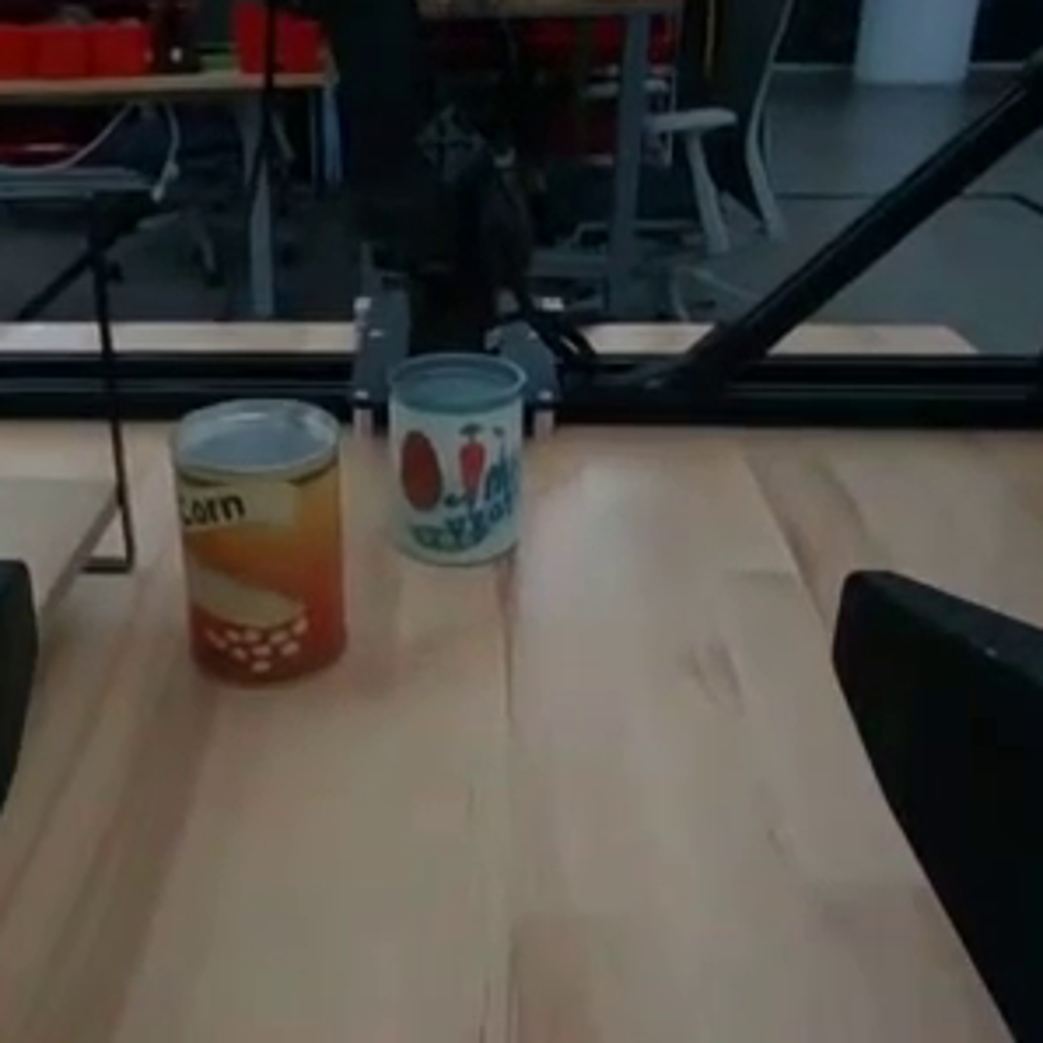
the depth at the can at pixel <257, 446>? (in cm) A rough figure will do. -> ~44 centimeters
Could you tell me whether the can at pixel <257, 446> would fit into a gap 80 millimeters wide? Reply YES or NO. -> YES
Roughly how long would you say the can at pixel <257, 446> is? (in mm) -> ~114 millimeters
